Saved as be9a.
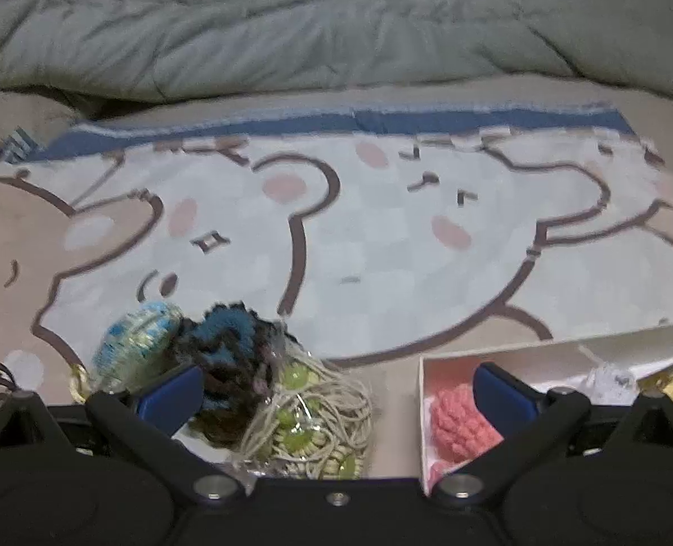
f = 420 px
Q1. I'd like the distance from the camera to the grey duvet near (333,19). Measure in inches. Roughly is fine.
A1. 22 inches

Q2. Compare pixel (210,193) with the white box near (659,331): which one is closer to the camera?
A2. the white box near (659,331)

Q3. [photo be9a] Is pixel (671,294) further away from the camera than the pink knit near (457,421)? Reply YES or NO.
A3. YES

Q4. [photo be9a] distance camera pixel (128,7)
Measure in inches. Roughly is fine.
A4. 21 inches

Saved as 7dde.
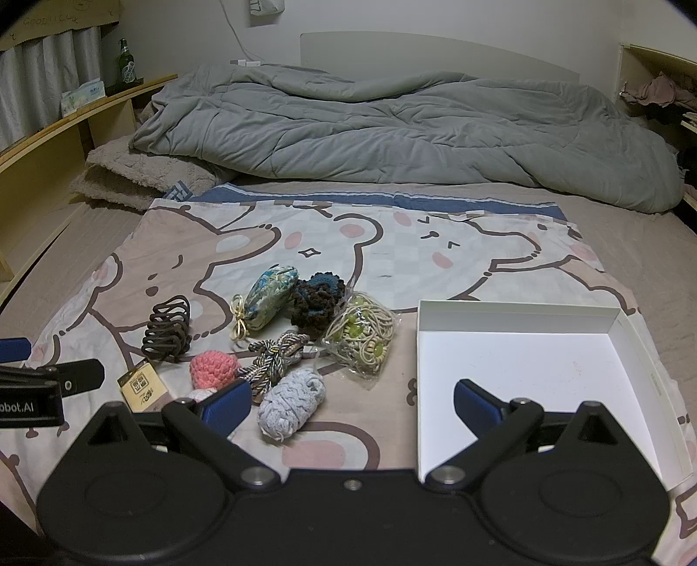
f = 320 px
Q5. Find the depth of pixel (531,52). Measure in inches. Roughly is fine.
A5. 34 inches

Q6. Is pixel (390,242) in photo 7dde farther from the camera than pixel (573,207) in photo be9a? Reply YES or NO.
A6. YES

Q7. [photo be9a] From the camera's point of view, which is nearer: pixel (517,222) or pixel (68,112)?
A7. pixel (517,222)

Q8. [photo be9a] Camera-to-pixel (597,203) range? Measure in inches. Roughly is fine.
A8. 15 inches

